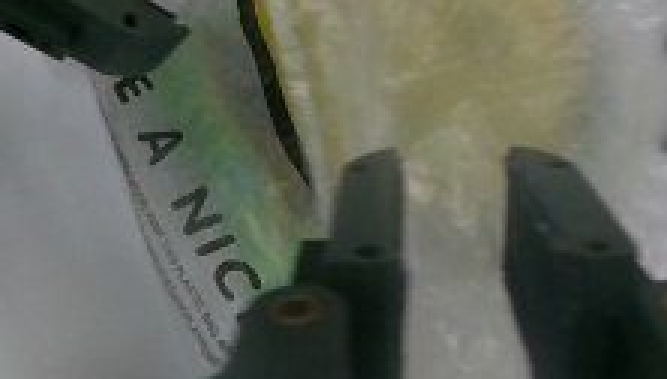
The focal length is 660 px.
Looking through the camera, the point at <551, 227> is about 7.9cm away.
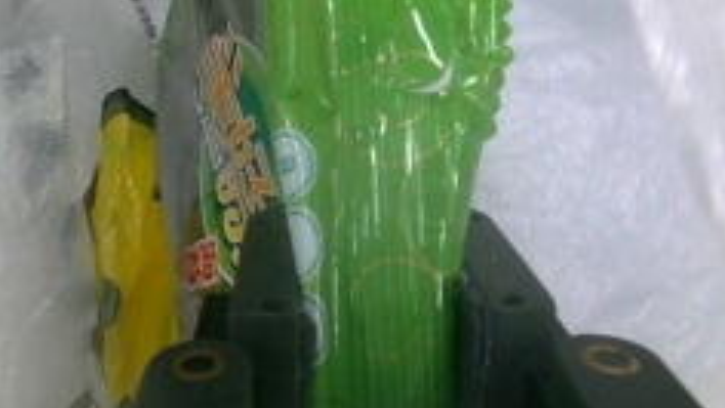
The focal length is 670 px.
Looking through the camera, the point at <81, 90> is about 22.1cm away.
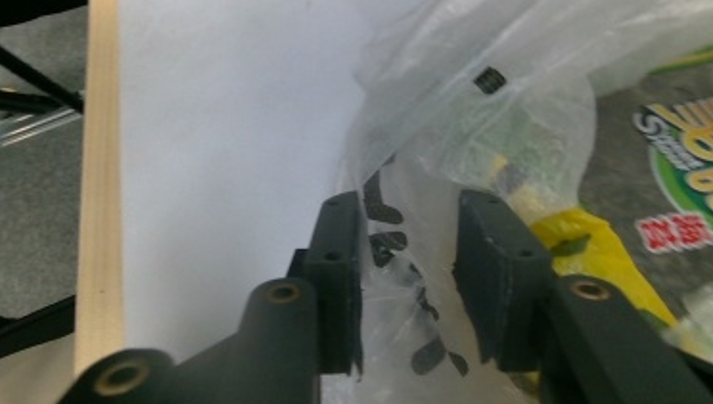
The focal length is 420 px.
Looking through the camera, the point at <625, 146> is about 11.8cm away.
